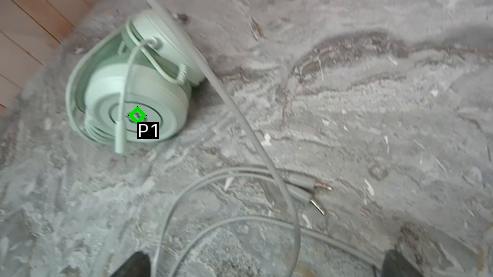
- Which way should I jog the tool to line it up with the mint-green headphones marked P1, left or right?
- Left
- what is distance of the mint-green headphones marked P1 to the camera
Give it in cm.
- Approx. 27.8 centimetres
